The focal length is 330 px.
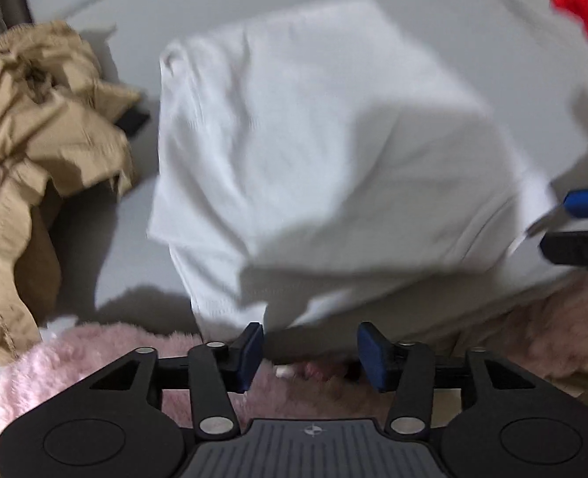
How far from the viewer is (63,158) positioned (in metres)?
0.165

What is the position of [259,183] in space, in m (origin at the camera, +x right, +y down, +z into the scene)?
(-0.020, -0.032, 0.185)

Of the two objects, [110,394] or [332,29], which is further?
[332,29]

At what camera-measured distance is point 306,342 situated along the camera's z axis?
0.160 meters

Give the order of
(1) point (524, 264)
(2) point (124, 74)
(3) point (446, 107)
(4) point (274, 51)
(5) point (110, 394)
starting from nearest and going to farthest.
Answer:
(5) point (110, 394) → (1) point (524, 264) → (3) point (446, 107) → (4) point (274, 51) → (2) point (124, 74)

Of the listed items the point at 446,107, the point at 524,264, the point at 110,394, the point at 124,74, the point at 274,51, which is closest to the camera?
the point at 110,394

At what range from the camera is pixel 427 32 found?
252 mm

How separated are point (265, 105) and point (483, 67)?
0.642 feet

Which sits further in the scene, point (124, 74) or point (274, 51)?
point (124, 74)

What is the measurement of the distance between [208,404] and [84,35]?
53.2 cm

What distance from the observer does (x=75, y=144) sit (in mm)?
168

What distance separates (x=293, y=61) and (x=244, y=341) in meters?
0.216

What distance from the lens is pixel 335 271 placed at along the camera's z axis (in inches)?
6.40

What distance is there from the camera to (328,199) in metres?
0.177

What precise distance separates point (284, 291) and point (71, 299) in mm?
153

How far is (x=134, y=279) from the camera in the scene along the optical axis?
185 millimetres

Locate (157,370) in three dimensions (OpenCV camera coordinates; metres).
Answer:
(-0.041, 0.038, 0.084)

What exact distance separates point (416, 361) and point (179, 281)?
14.1 cm

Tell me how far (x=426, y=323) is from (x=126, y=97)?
29.2 cm

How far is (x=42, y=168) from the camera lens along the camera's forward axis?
0.155m

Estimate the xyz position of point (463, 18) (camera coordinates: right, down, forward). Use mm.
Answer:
(182, -249, 263)

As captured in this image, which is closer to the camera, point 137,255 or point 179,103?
point 137,255

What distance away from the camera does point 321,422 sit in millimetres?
60
